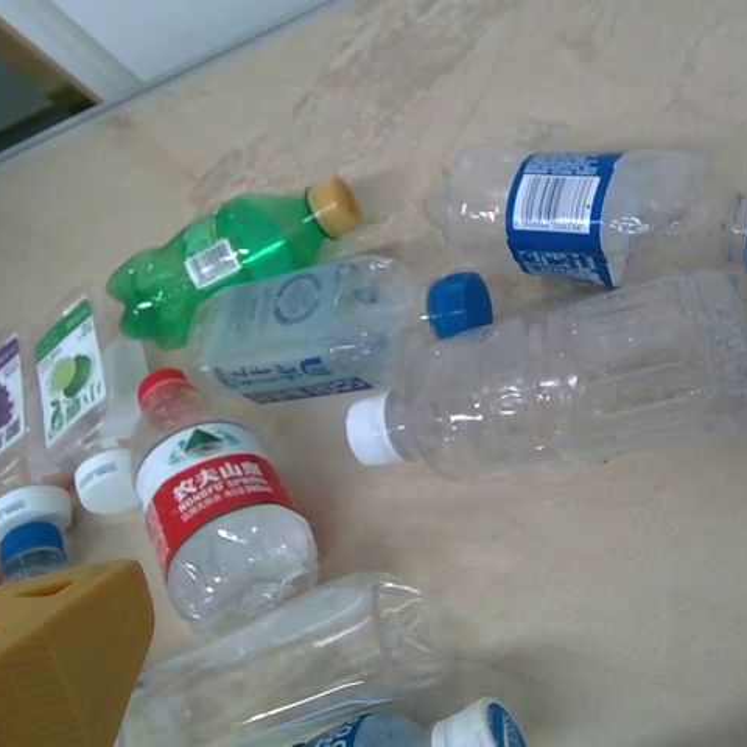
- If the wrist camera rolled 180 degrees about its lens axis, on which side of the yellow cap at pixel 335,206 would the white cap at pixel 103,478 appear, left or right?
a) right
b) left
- a
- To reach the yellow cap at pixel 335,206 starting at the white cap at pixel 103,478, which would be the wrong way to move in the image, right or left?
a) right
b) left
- b
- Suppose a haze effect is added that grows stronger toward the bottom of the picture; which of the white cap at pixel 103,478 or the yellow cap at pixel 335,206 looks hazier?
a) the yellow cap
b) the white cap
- b
